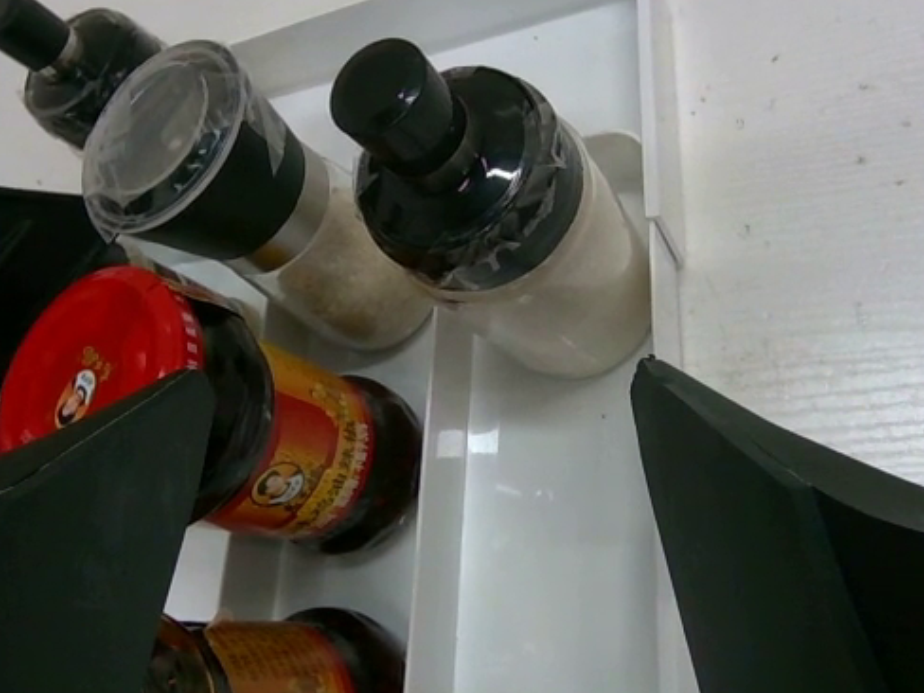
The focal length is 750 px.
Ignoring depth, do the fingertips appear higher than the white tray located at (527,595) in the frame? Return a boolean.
True
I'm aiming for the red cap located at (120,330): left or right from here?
Left
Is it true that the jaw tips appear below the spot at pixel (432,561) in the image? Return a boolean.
False
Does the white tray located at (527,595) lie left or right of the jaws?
Right
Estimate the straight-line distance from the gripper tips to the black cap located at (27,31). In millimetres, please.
Approx. 233mm
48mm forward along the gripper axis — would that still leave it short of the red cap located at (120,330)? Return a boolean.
False
